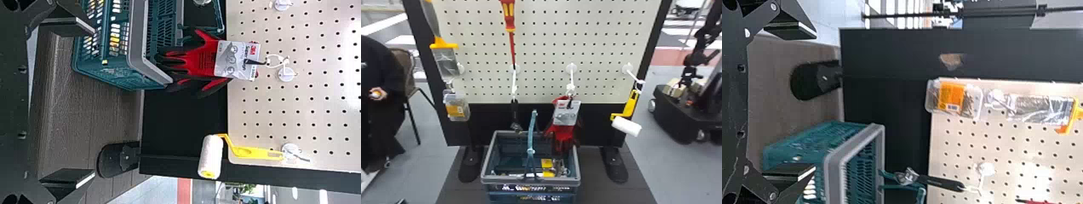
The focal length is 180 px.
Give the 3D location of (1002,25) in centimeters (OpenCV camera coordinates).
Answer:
(120.4, -92.3, 220.4)

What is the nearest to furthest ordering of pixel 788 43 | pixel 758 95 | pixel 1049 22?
pixel 758 95
pixel 788 43
pixel 1049 22

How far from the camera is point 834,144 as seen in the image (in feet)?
1.146

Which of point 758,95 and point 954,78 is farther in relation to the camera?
point 954,78

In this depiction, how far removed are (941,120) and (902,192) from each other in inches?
10.01

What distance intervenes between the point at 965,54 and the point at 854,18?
2.018 meters

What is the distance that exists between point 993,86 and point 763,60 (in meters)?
0.445

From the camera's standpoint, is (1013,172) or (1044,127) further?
(1013,172)

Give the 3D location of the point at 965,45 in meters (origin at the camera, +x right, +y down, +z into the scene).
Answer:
(0.156, -0.140, 0.459)

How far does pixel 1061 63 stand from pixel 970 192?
377mm

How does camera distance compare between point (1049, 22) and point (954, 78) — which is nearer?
point (954, 78)

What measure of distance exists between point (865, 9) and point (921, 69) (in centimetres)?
228.3

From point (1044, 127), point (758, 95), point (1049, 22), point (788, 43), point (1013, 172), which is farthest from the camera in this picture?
point (1049, 22)

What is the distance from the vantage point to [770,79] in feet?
1.047

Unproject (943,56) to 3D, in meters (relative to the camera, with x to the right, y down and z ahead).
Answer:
(0.105, -0.115, 0.471)

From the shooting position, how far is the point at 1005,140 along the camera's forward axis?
16.45 inches

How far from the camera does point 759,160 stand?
0.310 meters

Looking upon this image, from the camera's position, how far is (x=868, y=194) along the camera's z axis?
497mm

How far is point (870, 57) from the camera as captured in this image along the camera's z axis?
0.507 metres

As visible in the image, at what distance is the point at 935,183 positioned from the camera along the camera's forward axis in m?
0.382

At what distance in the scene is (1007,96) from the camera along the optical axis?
341 millimetres

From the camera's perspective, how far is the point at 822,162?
0.283 m

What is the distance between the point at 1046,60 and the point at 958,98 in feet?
0.876
